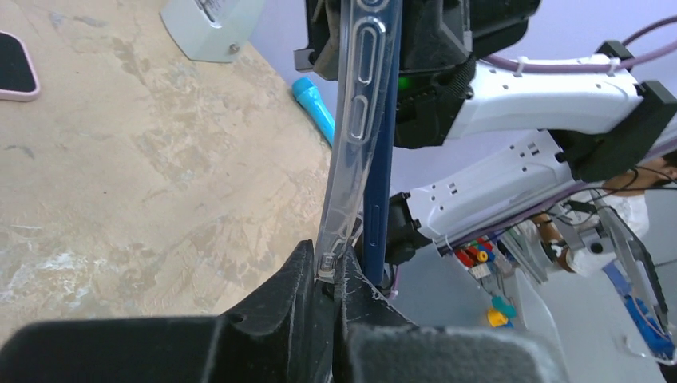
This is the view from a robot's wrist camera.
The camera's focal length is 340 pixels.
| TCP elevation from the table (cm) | 25 |
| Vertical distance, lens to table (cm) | 35 |
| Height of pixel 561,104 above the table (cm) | 36 |
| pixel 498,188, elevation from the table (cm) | 26 |
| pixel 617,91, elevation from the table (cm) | 40 |
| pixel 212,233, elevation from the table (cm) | 0 |
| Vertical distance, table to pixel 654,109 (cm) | 42 |
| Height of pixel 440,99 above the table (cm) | 30 |
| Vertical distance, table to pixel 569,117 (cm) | 36 |
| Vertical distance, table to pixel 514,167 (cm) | 29 |
